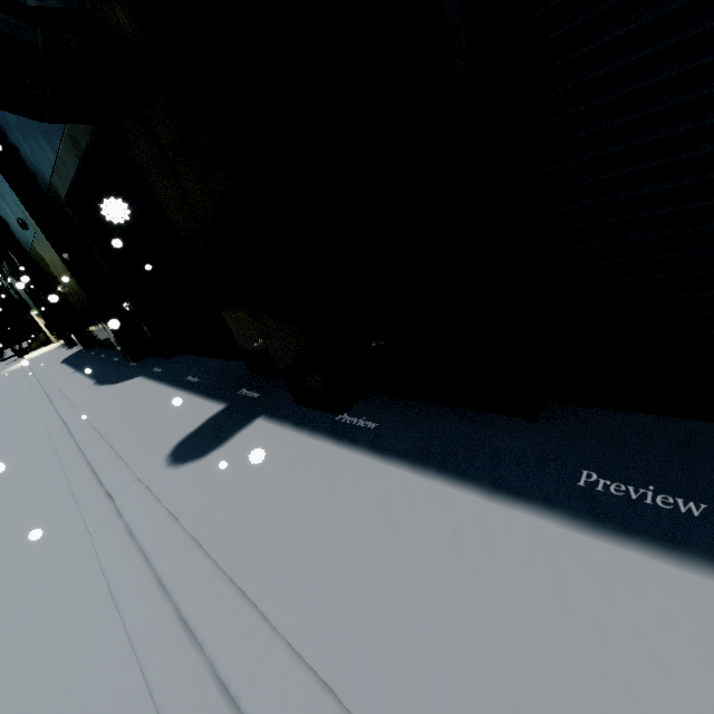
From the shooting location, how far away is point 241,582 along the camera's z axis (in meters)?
2.73

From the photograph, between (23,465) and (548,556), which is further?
(23,465)

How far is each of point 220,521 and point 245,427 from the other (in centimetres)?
163

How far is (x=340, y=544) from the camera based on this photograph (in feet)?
8.88

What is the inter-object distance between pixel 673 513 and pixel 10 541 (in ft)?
24.6

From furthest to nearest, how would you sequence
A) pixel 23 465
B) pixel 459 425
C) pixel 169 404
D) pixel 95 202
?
pixel 95 202
pixel 23 465
pixel 169 404
pixel 459 425

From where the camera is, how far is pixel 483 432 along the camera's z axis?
10.6 ft

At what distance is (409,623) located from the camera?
208cm

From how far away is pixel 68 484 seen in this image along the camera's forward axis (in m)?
5.90

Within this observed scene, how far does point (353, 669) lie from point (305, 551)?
92 cm

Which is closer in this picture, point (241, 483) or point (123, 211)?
point (123, 211)

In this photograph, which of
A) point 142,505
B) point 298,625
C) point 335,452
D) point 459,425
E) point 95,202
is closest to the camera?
point 298,625

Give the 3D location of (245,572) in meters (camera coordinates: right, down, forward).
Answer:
(-0.87, 1.69, 2.79)

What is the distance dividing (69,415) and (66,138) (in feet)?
19.6

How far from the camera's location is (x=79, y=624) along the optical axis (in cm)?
327

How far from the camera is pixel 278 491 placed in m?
3.50

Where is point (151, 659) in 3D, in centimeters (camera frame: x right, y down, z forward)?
(-152, 223, 263)

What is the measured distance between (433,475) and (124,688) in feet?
9.06

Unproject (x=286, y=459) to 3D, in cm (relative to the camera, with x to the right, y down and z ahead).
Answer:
(-78, 112, 392)

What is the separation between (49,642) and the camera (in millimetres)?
3217

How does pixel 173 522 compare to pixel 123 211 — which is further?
pixel 173 522

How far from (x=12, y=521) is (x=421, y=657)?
6.74m

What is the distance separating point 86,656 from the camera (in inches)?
117
